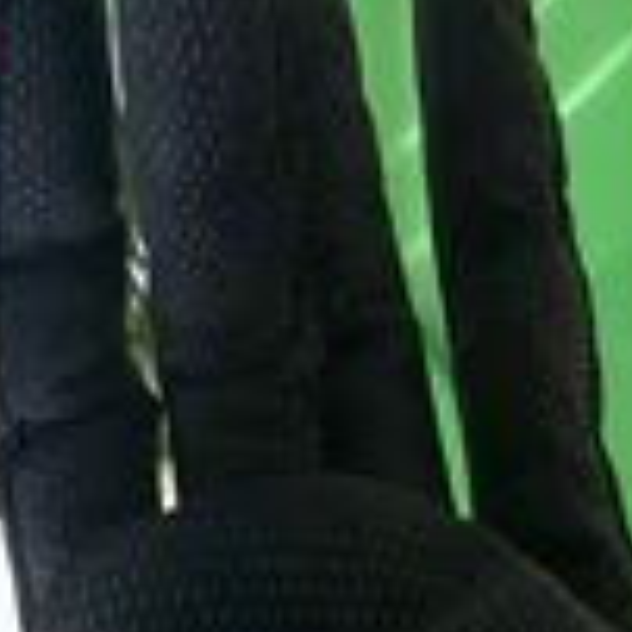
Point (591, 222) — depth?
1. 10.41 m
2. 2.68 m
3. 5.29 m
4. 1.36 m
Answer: 4
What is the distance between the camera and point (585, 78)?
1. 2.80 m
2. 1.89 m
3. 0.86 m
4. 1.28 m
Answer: 4
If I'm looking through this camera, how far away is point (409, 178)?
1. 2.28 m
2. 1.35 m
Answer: 2
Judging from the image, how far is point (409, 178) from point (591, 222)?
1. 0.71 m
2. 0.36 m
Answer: 2
